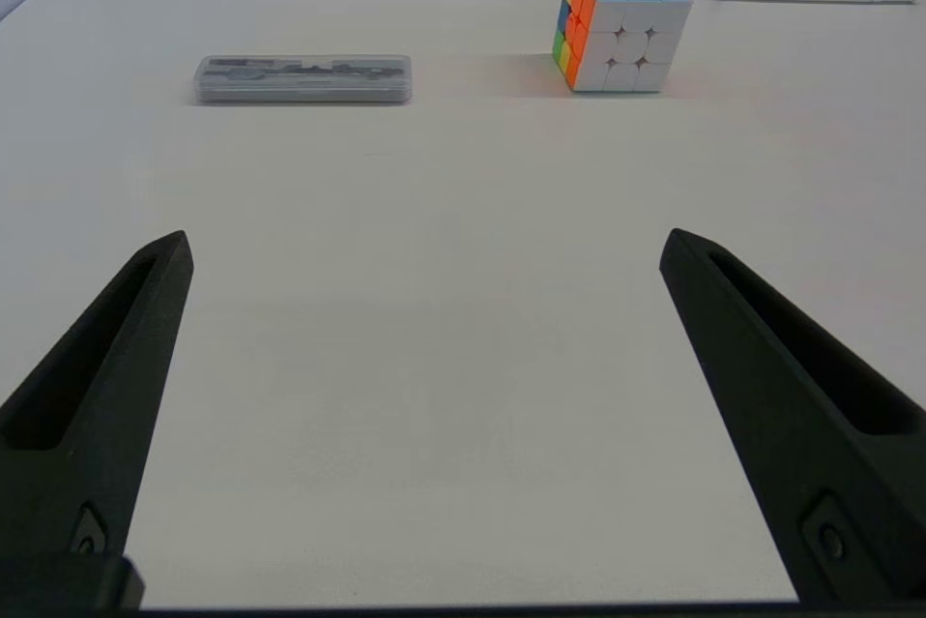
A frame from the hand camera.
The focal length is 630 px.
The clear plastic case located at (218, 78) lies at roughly 364 millimeters from the camera.
